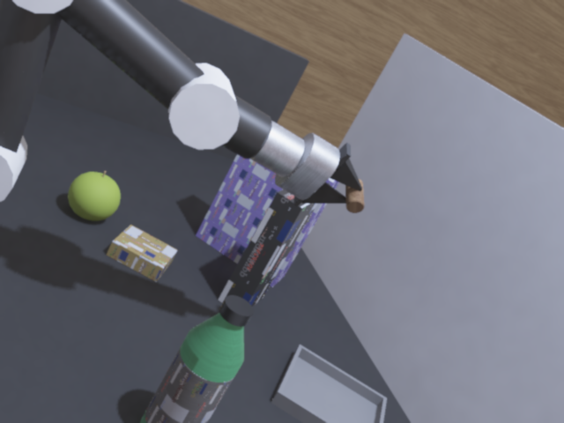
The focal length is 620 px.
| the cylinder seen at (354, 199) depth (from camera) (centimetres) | 70.8 |
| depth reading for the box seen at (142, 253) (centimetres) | 87.1 |
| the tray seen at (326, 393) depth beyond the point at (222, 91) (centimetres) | 22.9 |
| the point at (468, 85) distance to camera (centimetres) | 125.9 |
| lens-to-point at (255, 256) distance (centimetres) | 87.5 |
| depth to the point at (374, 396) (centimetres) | 86.6 |
